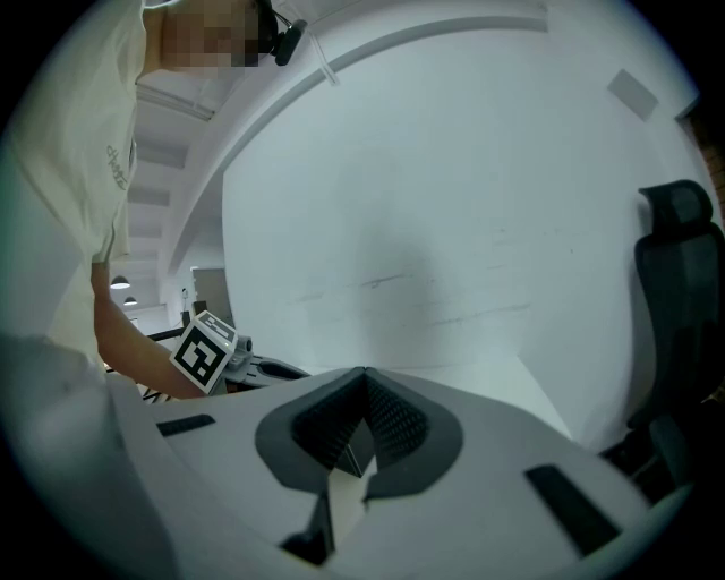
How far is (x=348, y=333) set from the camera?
571mm

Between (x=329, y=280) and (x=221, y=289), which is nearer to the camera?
(x=329, y=280)

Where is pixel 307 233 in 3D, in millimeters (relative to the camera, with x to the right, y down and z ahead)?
(-208, -203, 595)

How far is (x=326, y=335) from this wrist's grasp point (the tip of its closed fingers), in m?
0.53

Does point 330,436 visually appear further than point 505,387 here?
No

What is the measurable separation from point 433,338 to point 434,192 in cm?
40.5

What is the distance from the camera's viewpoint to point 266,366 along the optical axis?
0.752 feet

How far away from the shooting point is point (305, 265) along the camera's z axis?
61.5 centimetres

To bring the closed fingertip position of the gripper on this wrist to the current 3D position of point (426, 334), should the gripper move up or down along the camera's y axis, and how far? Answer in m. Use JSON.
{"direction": "down", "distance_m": 0.077}

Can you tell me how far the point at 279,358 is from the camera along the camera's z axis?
75.2cm

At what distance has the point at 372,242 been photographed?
1.646 feet

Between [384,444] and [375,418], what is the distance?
1.6 centimetres

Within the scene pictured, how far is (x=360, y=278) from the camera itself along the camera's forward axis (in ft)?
1.74

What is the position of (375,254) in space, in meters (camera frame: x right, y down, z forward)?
(0.034, -0.104, 0.502)

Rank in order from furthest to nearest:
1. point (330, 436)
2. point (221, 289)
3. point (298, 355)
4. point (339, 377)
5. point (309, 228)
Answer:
1. point (221, 289)
2. point (298, 355)
3. point (309, 228)
4. point (339, 377)
5. point (330, 436)

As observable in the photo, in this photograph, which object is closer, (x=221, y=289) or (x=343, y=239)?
(x=343, y=239)

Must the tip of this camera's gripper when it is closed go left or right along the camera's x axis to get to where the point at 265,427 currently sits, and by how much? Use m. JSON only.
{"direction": "left", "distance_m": 0.030}

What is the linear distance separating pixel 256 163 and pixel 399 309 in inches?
39.78

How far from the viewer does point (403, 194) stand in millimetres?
445

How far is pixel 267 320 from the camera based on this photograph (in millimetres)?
752

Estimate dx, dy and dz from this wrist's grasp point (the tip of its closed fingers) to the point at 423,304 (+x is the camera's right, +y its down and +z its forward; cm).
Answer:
(17.0, -1.1, 35.3)

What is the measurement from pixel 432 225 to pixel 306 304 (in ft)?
1.66

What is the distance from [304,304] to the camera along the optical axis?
0.64 metres

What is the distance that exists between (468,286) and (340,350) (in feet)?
1.52

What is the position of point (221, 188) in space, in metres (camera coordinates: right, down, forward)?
(-1.124, -0.793, 1.001)

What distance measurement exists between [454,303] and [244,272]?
0.97 metres

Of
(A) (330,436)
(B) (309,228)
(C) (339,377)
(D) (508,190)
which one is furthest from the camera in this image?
(B) (309,228)
